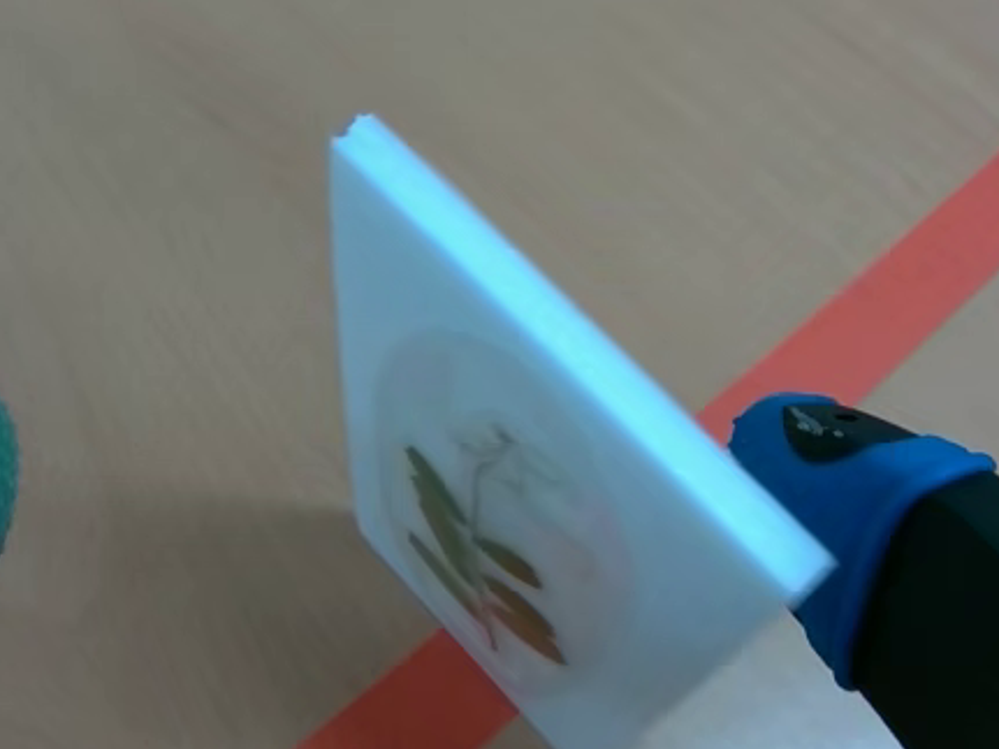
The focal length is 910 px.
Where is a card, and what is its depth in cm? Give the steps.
Pixel: (515, 522)
Endpoints: (337, 298), (711, 672)
Size in pixels = √((711 − 337)² + (672 − 298)²) = 529 px
Real size ≈ 5.5 cm
Distance from the camera = focal length × real size / size in pixels = 910 × 5.5 / 529 = 9.5 cm
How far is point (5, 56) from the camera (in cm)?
22.7
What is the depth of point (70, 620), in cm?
16.0
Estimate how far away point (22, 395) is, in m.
0.18
